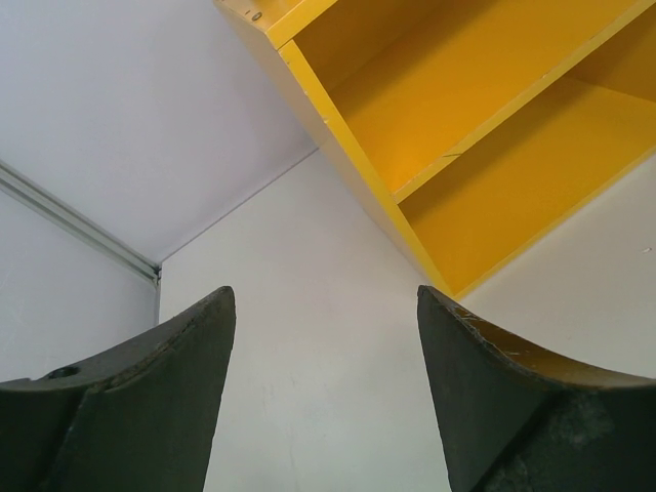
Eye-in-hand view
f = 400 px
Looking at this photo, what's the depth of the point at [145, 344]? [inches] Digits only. 3.6
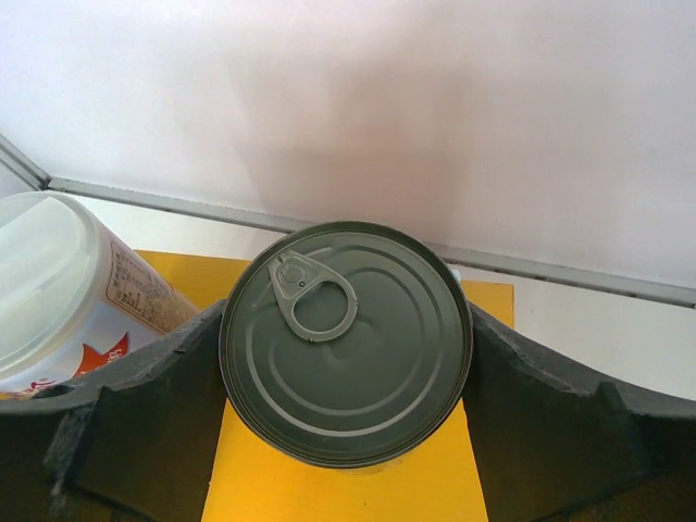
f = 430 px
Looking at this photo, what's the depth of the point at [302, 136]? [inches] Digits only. 20.5
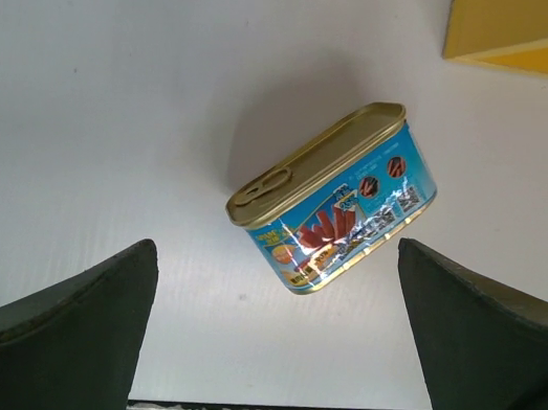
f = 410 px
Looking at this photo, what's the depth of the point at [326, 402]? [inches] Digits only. 10.9
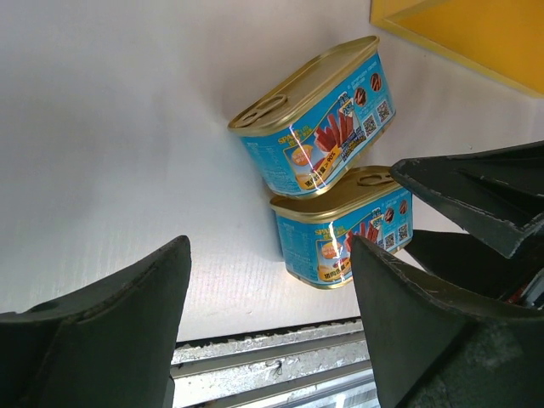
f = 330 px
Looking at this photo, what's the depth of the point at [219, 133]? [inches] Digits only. 7.7
